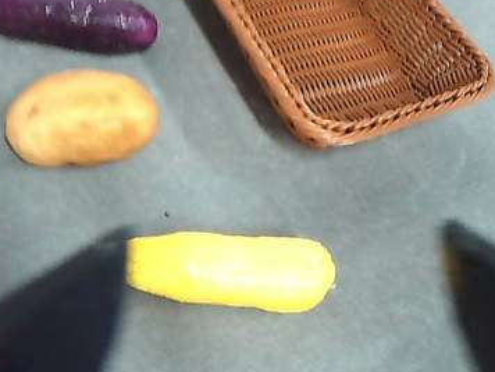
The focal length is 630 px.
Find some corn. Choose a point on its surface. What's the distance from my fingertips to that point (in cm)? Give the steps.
Where the fingertips would meet: at (288, 243), depth ≈ 13.3 cm
Corn: at (232, 270), depth ≈ 36.7 cm
Ahead = object depth - fingertip depth = 36.7 - 13.3 = 23.4 cm
Right of the fingertips ≈ -3.2 cm
Down from the fingertips ≈ 6.4 cm
Total distance = sqrt(ahead^2 + right^2 + down^2) = sqrt(23.4^2 + (-3.2)^2 + 6.4^2) = 24.5 cm
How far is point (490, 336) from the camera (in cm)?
10.9
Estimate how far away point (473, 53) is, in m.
0.521
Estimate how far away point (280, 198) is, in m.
0.457
